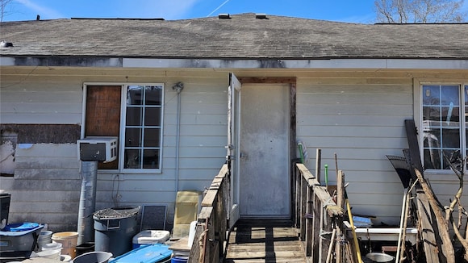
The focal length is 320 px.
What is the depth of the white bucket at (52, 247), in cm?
454.3
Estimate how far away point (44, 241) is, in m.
4.680
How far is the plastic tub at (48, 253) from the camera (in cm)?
435.5
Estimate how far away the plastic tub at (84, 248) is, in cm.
477.7
